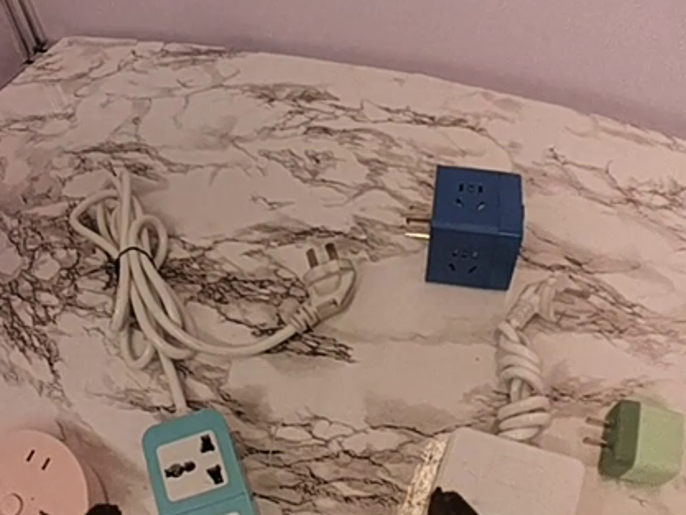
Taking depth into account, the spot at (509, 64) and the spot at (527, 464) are 38.7 cm apart.
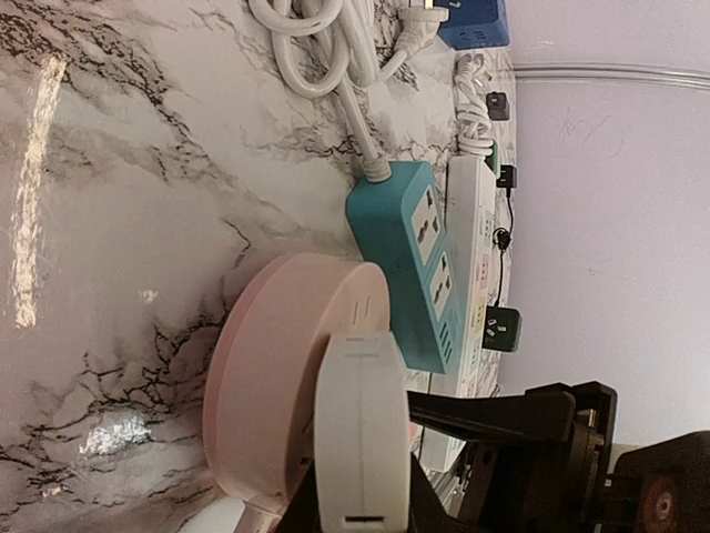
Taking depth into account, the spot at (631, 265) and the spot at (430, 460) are 61.4 cm apart.
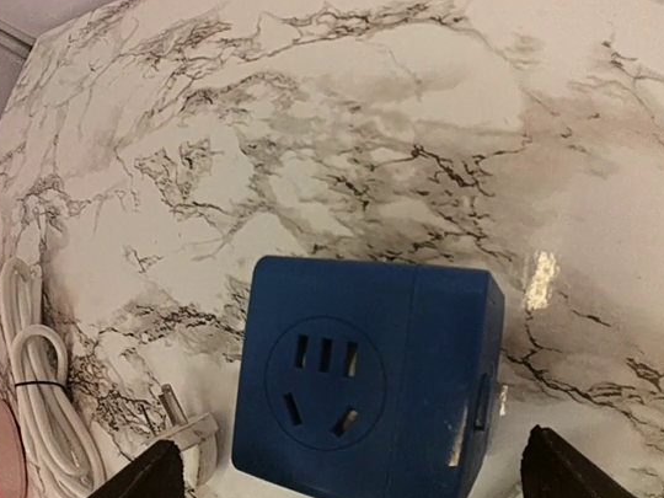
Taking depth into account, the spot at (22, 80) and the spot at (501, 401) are 61.1 cm apart.
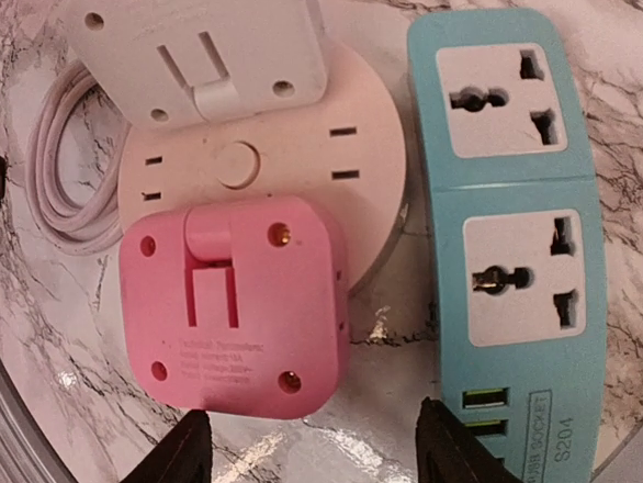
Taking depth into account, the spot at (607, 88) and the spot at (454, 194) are 9.0 cm apart.
